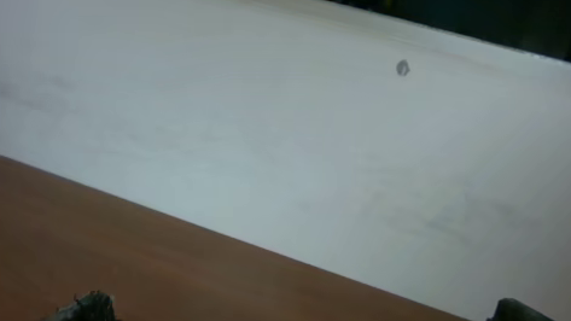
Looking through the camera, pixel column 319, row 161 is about 0.58m away.
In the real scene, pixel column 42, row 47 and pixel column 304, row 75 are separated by 0.44m, point to point.
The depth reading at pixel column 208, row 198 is 0.65m.
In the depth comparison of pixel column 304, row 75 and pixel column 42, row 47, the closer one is pixel column 304, row 75.
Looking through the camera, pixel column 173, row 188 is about 0.67m away.
